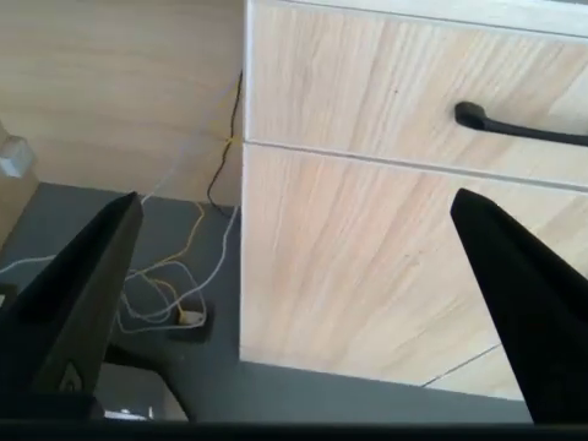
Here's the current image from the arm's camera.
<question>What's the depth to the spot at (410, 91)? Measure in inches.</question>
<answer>11.5 inches</answer>
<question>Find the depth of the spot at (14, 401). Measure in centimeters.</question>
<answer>6.1 centimeters</answer>
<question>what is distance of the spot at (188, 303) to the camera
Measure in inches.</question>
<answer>45.9 inches</answer>
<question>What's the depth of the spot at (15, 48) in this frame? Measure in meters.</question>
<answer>0.892 meters</answer>
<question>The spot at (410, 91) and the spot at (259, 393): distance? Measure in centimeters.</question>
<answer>96.0 centimeters</answer>
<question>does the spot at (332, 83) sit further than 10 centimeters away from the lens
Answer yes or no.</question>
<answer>yes</answer>
